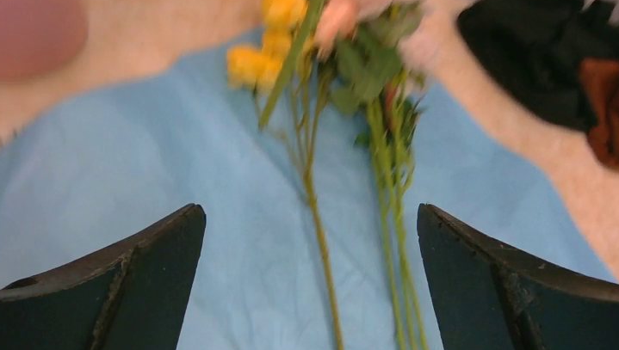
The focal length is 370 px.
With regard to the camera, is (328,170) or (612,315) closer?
(612,315)

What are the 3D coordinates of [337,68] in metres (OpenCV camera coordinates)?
(0.031, -0.116, 0.402)

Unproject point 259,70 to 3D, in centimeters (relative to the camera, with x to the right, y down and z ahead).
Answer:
(-4.9, -10.2, 36.2)

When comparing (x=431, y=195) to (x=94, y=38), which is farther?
(x=431, y=195)

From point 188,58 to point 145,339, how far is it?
328mm

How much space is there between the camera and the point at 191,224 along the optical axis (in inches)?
5.27

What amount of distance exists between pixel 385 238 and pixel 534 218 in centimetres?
22.5

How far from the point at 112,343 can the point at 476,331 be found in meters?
0.089

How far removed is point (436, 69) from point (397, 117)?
0.539 feet

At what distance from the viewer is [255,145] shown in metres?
0.362

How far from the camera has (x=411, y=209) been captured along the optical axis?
40.1cm

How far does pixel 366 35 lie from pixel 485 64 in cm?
26.1

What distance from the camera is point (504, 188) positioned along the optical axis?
462 mm

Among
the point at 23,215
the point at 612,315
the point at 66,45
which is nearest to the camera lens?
the point at 612,315

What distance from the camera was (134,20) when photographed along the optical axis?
368mm

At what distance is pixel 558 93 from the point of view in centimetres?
51.5

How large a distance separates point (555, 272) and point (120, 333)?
9.9 cm

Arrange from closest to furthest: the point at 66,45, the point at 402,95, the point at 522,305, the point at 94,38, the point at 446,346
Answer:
the point at 522,305 < the point at 446,346 < the point at 66,45 < the point at 94,38 < the point at 402,95

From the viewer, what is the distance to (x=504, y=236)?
1.427ft

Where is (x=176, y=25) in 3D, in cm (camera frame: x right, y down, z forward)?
(-13.9, -15.6, 38.2)

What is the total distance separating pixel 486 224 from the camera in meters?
0.431

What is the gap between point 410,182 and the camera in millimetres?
403

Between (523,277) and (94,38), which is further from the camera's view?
(94,38)
